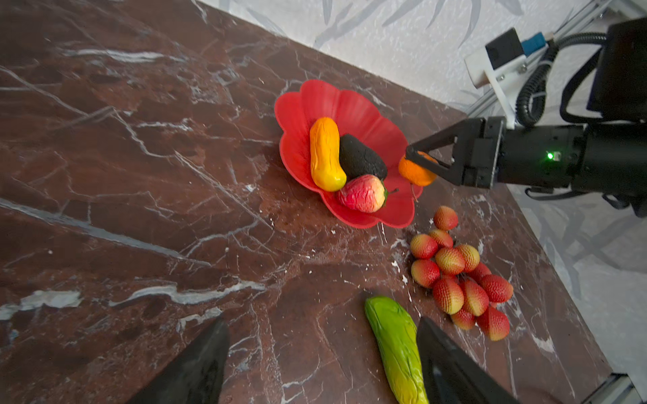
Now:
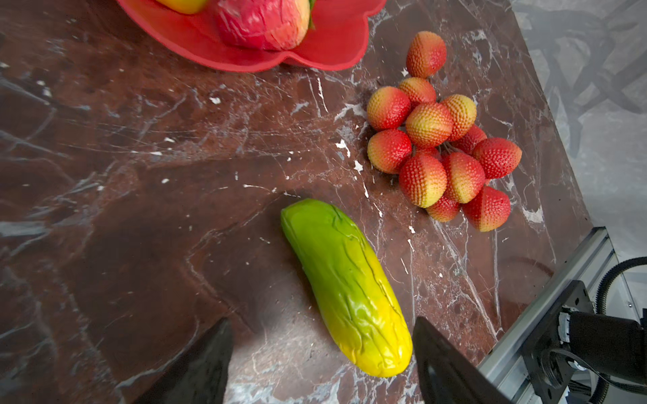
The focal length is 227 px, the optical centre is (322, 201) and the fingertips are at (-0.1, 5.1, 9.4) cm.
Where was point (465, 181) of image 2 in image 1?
[475, 300]
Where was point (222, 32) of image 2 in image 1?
[341, 202]
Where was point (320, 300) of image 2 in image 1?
[388, 361]
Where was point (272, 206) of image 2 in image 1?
[357, 296]
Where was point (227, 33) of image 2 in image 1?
[340, 201]
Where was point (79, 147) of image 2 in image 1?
[280, 250]
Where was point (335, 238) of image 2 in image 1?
[399, 321]
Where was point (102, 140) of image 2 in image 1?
[288, 247]
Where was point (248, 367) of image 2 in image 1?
[342, 401]
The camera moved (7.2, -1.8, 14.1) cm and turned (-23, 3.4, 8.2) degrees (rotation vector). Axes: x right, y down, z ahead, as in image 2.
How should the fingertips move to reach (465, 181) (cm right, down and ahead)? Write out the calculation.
Match in image 1: (475, 300)
Lens distortion: small, but non-square pixels can throw off triangulation
Estimated depth ≈ 18.1 cm
Right of the camera = (x - centre x) × depth / focal length = (465 - 322) × 18.1 / 227 = 11.4 cm
Down from the camera = (y - centre y) × depth / focal length = (181 - 201) × 18.1 / 227 = -1.6 cm
Offset = (right, down, depth) - fingertips = (11.4, -1.6, 18.1) - (-0.1, 5.1, 9.4) = (11.5, -6.7, 8.7) cm
Would closing now pinch that exact spot? no
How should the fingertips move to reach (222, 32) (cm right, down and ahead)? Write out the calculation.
Match in image 1: (341, 202)
Lens distortion: small
Corrected for the turn = (341, 202) rotated by (23, -3.4, -8.2) degrees = (321, 104)
Shift in x = 321 - 222 = 99 px
Pixels from centre = 321 - 322 = -1 px
Depth = (focal length × move right - pixels from centre × move ahead) / shift = (227 × 7.2 - (-1) × 14.1) / 99 = (1634.4 - (-14.1)) / 99 = 1648.5 / 99 = 16.7 cm
Right of the camera ≈ -7.3 cm
Down from the camera ≈ -11.6 cm
Offset = (right, down, depth) - fingertips = (-7.3, -11.6, 16.7) - (-0.1, 5.1, 9.4) = (-7.2, -16.7, 7.3) cm
Would closing now pinch that exact spot? no
